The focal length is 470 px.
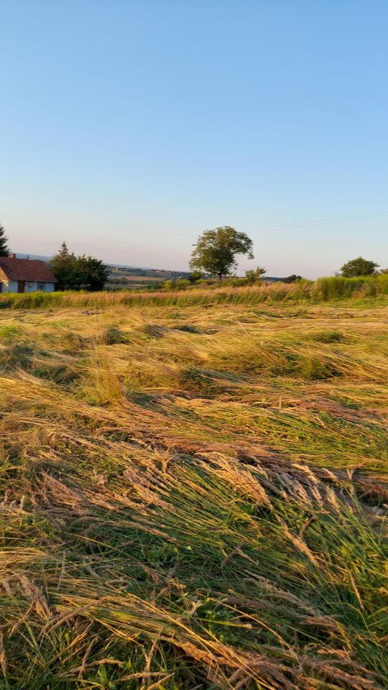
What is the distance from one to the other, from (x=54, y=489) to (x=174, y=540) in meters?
0.88

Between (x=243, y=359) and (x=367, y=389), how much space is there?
160cm

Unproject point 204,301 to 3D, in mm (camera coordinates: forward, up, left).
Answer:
(17078, 1584, -380)

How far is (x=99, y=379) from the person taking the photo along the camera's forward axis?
4.42 meters

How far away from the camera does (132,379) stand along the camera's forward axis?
4652mm

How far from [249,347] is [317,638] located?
3937 mm

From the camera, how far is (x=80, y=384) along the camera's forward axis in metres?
4.69

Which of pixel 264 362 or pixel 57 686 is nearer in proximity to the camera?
pixel 57 686

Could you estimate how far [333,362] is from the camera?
4824 millimetres

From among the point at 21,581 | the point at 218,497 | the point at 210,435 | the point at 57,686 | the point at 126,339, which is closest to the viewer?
the point at 57,686

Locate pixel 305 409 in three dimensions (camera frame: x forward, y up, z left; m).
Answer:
(3.39, -0.46, -0.81)

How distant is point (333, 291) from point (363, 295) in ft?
3.03

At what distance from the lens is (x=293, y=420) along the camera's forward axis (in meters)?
3.20

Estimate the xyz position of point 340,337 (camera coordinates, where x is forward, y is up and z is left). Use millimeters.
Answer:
(6078, 98, -1905)

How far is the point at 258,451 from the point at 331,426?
62 centimetres

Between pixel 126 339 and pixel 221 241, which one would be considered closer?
pixel 126 339

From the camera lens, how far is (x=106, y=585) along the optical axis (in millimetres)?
1809

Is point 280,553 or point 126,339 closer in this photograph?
point 280,553

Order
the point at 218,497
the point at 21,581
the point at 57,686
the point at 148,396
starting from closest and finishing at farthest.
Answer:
the point at 57,686 → the point at 21,581 → the point at 218,497 → the point at 148,396

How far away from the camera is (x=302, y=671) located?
140 centimetres

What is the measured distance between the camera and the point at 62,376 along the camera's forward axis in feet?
16.6

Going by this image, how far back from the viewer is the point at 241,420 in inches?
132

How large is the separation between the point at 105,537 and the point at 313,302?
1324cm
